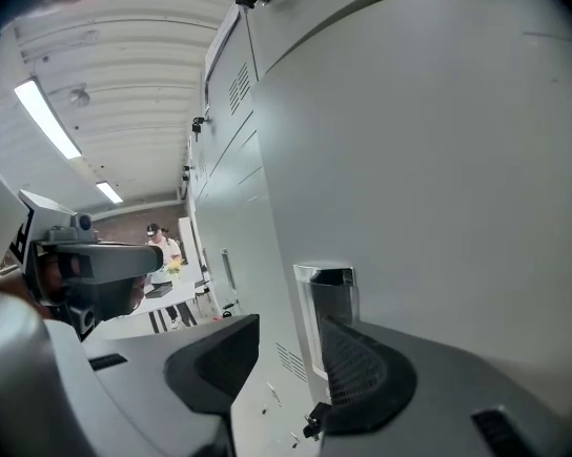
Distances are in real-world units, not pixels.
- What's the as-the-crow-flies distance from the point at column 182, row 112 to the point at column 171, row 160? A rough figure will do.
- 1.4 meters
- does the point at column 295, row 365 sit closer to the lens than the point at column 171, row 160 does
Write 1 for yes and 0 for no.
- 1
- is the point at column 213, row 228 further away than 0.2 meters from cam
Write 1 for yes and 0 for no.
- 1
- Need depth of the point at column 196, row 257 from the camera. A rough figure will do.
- 3.7 meters
